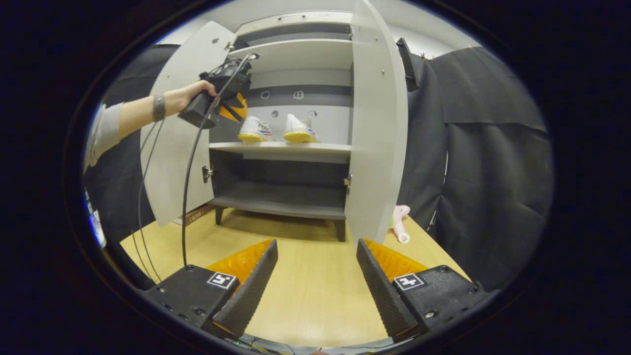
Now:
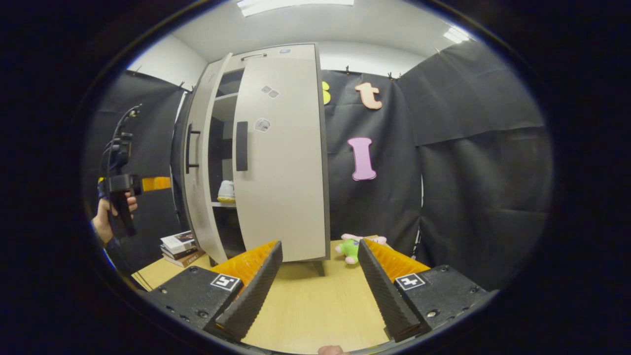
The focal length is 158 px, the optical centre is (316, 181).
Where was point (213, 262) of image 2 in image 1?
[218, 217]
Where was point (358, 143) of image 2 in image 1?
hidden
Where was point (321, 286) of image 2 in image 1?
[339, 253]
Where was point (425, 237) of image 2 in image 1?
[441, 218]
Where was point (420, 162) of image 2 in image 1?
[447, 140]
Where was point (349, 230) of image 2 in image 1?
hidden
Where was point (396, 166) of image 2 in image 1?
[424, 139]
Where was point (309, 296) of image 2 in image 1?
[327, 260]
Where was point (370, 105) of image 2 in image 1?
hidden
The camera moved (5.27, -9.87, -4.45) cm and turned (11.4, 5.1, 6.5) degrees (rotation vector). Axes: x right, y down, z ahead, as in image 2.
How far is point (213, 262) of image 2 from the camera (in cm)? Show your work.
In image 1: (218, 217)
Lens distortion: too large to triangulate
Depth by eye: about 46.2 cm
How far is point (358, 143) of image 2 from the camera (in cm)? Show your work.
In image 1: hidden, so can't triangulate
Depth by eye: about 97.5 cm
